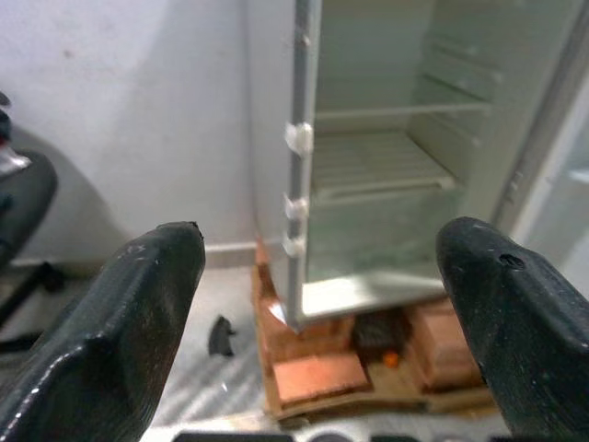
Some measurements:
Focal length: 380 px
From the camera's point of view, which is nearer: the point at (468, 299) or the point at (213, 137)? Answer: the point at (468, 299)
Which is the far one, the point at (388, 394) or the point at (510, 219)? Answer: the point at (388, 394)
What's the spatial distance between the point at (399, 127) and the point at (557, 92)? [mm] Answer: 402 mm
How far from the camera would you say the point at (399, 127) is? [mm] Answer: 956 mm
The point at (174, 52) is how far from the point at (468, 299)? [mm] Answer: 918 mm
